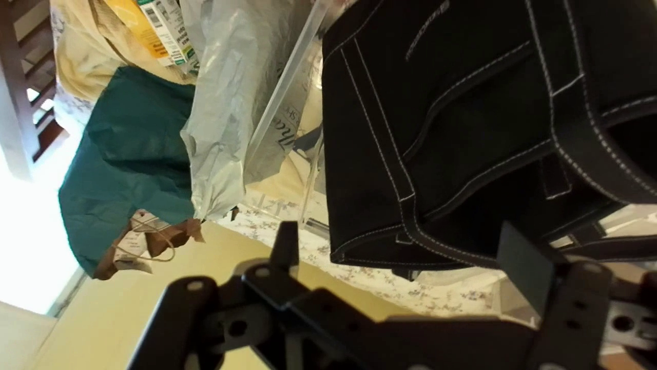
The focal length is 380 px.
the point at x=631, y=92 vs the point at x=414, y=163 nearer: The point at x=631, y=92
the point at x=102, y=151 vs the point at x=202, y=128 nearer: The point at x=202, y=128
the point at x=160, y=224 vs the point at x=575, y=282 nearer: The point at x=575, y=282
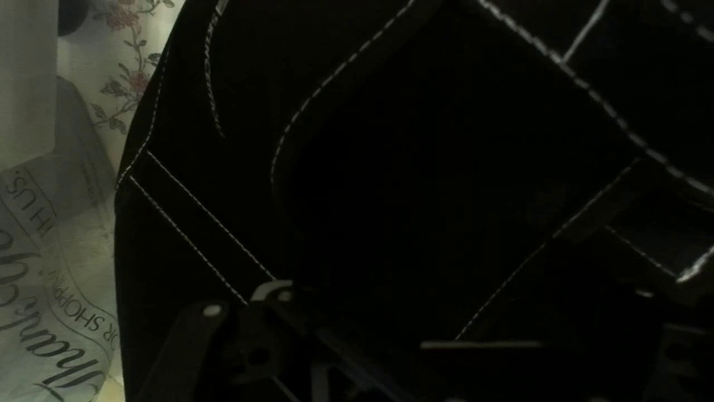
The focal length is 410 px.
the point at x=33, y=137 vs the point at x=133, y=180 nearer: The point at x=33, y=137
the point at x=167, y=60 vs the point at x=144, y=58 nearer: The point at x=167, y=60
the point at x=111, y=87 vs the point at x=34, y=213 nearer: The point at x=34, y=213
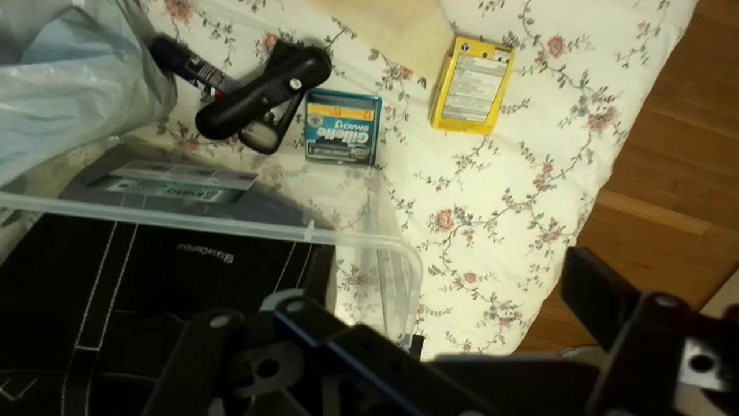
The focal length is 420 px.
the point at x=164, y=114 vs the point at x=708, y=191 nearer: The point at x=164, y=114
the point at x=454, y=18 vs the point at x=609, y=237 nearer: The point at x=454, y=18
